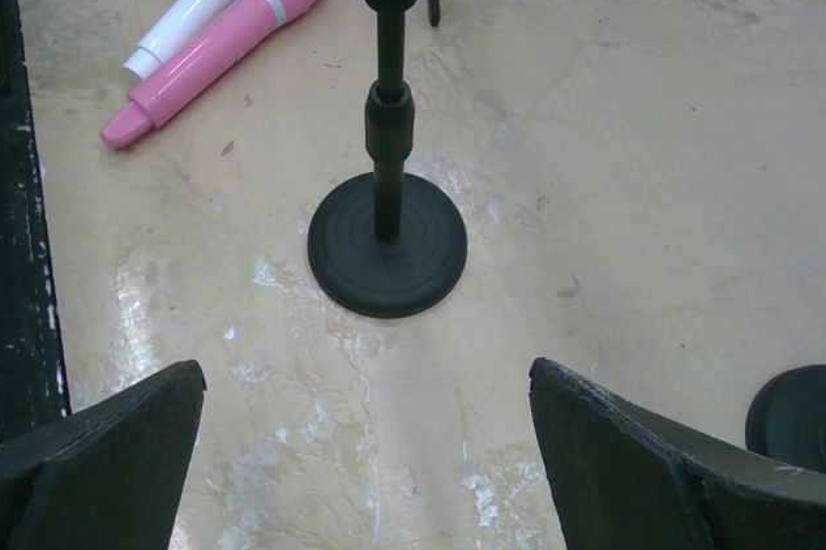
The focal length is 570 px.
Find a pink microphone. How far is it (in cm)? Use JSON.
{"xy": [161, 101], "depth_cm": 42.0}
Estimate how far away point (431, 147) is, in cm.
43.1
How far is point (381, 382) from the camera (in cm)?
36.1
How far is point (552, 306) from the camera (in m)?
0.38
